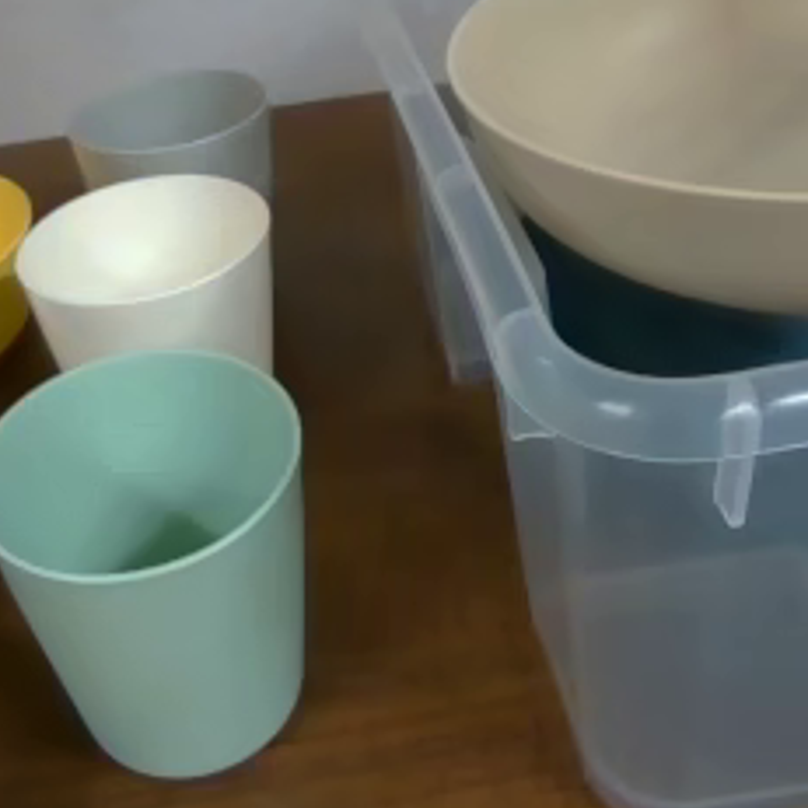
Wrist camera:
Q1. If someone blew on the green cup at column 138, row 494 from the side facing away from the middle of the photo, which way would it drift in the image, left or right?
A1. right

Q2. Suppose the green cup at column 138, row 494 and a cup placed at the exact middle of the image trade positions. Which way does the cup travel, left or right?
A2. left

